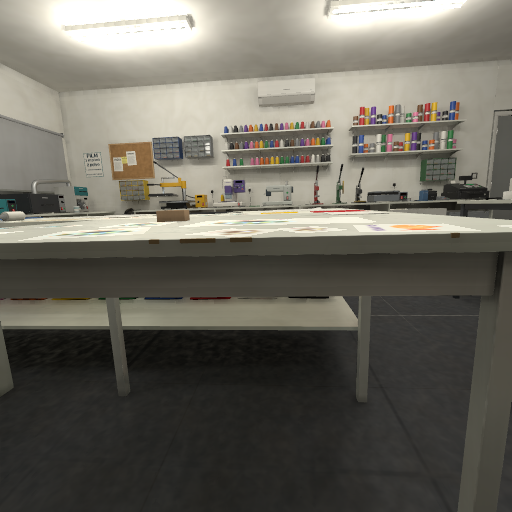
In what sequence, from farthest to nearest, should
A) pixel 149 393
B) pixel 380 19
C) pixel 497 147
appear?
pixel 497 147 > pixel 380 19 > pixel 149 393

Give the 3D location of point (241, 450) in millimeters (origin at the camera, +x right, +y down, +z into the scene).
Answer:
(-53, 712, 1043)

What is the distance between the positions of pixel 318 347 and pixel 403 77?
13.595 feet

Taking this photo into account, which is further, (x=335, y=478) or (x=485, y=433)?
(x=335, y=478)

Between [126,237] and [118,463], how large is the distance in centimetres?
99.2

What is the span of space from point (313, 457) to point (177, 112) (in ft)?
15.12

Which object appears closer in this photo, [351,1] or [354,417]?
[354,417]

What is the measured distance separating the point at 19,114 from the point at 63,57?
39.56 inches

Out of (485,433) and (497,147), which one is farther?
(497,147)

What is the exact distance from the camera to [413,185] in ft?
13.89

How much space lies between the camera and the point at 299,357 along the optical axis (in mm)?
1659

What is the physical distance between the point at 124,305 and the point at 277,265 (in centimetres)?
157.0

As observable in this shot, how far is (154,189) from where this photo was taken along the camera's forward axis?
14.950 ft

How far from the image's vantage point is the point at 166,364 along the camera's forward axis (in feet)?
5.36

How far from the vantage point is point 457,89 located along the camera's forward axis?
3.96m

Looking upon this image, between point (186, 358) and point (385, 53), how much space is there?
13.792ft

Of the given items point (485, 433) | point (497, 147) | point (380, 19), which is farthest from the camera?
point (497, 147)

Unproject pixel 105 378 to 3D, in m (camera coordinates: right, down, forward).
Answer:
(-0.802, 0.653, 1.518)

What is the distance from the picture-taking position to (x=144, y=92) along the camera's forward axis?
430.6cm

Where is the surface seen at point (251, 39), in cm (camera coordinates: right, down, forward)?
(-5.0, -241.5, 317.9)

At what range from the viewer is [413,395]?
1305 millimetres

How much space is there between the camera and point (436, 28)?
3.09m

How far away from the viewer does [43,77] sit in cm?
390.8
